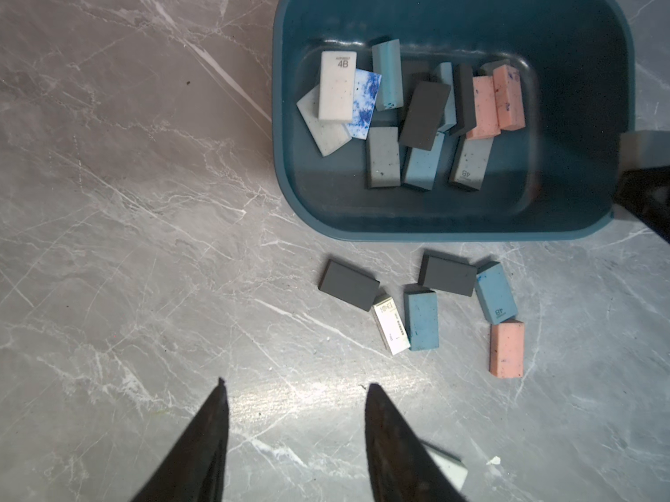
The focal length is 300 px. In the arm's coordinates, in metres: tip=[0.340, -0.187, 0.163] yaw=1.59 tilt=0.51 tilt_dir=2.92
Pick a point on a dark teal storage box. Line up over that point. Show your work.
Dark teal storage box: at (544, 19)
Going straight down, the gripper lands at: (275, 303)
Gap right in the picture ≈ 0.198 m
Gap up in the picture ≈ 0.199 m
Picture right, in the arm's axes = (cos(yaw), sin(yaw)) = (cos(1.59), sin(1.59)) = (-0.019, 1.000)
Picture up, in the arm's axes = (-sin(yaw), cos(yaw)) = (-1.000, -0.019)
Move = gap right × picture right + gap up × picture up = 0.198 × (-0.019, 1.000) + 0.199 × (-1.000, -0.019) = (-0.203, 0.194) m
Target = tip + move = (0.340, -0.187) + (-0.203, 0.194) = (0.137, 0.007) m
Distance to move = √((-0.203)² + 0.194²) = 0.281 m
Lined up before moving (within 0.02 m)? 0.281 ≥ 0.02, so no
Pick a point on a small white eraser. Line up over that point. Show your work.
Small white eraser: at (336, 62)
Going straight down, the gripper lands at: (275, 303)
Gap right in the picture ≈ 0.041 m
Gap up in the picture ≈ 0.163 m
Picture right, in the arm's axes = (cos(yaw), sin(yaw)) = (cos(1.59), sin(1.59)) = (-0.019, 1.000)
Picture up, in the arm's axes = (-sin(yaw), cos(yaw)) = (-1.000, -0.019)
Move = gap right × picture right + gap up × picture up = 0.041 × (-0.019, 1.000) + 0.163 × (-1.000, -0.019) = (-0.164, 0.038) m
Target = tip + move = (0.340, -0.187) + (-0.164, 0.038) = (0.176, -0.149) m
Distance to move = √((-0.164)² + 0.038²) = 0.168 m
Lined up before moving (within 0.02 m)? 0.168 ≥ 0.02, so no
